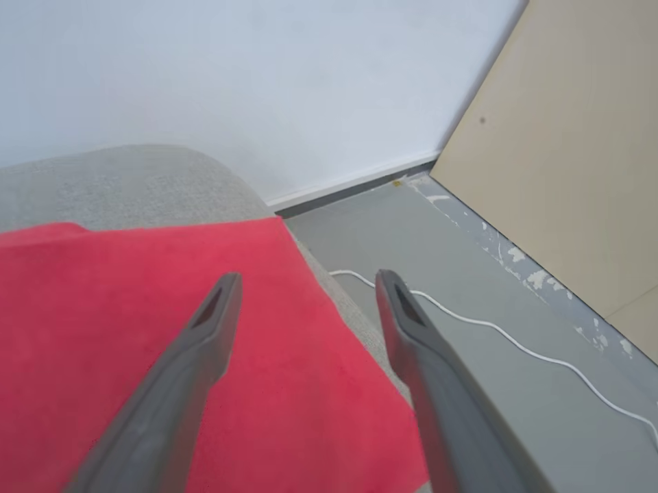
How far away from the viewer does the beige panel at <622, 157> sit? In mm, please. Depth: 739 millimetres.
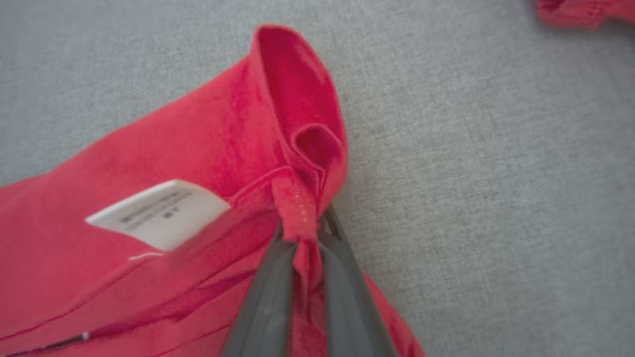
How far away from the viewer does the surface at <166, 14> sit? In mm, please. Depth: 139 millimetres.
